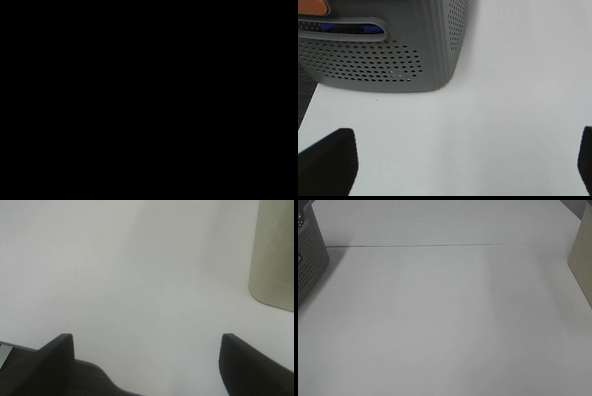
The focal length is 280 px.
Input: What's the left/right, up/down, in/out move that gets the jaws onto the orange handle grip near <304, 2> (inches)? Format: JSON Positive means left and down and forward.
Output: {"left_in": 6.6, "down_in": -1.4, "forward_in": 8.0}
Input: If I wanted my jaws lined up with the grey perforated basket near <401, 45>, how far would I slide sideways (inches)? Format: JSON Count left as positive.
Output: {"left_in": 3.2}
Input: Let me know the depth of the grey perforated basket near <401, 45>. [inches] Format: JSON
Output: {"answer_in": 14.0}
